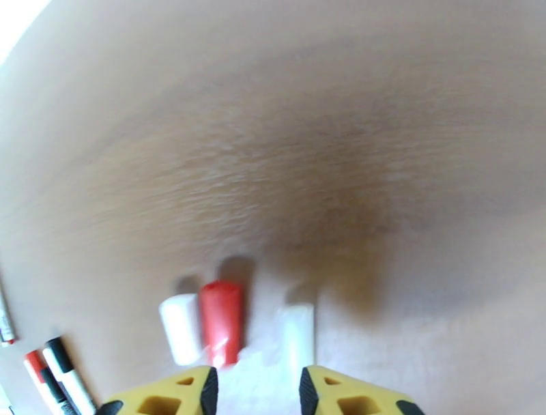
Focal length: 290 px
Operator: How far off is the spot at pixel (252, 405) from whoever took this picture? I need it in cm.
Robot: 13.9
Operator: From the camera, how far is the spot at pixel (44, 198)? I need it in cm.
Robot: 17.4
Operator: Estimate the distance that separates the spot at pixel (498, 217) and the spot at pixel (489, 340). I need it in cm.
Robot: 6.1
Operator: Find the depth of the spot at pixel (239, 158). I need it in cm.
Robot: 12.4
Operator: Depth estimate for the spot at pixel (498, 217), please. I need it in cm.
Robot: 9.4
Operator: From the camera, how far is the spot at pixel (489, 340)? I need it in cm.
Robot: 9.9
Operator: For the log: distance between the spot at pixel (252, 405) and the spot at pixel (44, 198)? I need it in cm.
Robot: 21.2
